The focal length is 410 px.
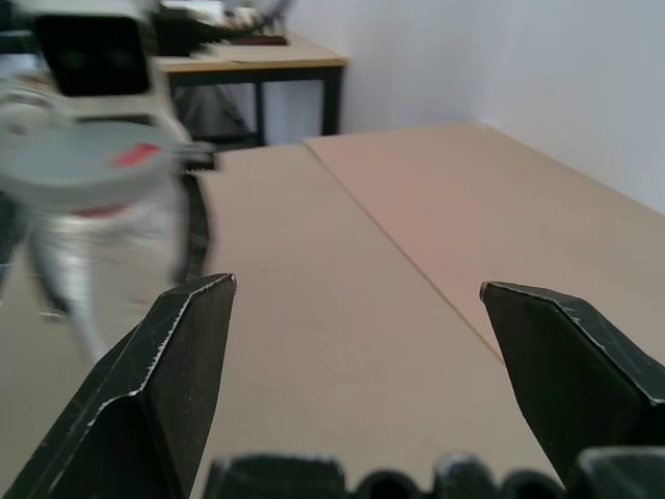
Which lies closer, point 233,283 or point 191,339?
point 191,339

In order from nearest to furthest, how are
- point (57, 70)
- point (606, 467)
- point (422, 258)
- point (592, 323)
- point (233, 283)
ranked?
point (606, 467), point (592, 323), point (233, 283), point (57, 70), point (422, 258)

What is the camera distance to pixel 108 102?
0.610 ft

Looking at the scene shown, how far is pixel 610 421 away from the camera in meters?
0.062

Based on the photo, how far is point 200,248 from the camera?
6.68 inches

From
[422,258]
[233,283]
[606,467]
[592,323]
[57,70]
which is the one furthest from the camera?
[422,258]

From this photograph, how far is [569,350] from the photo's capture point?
7.0 centimetres

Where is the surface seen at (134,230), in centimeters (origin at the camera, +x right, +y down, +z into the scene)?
(-6.0, -0.7, 12.6)

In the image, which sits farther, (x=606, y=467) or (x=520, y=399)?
(x=520, y=399)

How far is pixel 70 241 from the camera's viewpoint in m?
0.120

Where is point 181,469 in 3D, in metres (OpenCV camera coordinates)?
(-0.024, 0.035, 0.066)

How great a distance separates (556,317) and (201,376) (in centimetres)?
6.6

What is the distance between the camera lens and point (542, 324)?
0.256ft

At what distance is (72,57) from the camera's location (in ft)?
0.543

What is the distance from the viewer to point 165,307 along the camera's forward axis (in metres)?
0.073

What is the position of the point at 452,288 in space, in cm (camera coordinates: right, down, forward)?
(12.3, 3.6, 41.2)

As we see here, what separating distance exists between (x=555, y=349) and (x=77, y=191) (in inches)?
4.78

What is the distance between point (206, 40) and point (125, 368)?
17.7 cm

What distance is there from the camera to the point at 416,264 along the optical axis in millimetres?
444

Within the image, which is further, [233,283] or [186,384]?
[233,283]

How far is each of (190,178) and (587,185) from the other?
0.652m

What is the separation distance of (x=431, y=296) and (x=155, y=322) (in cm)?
35.7
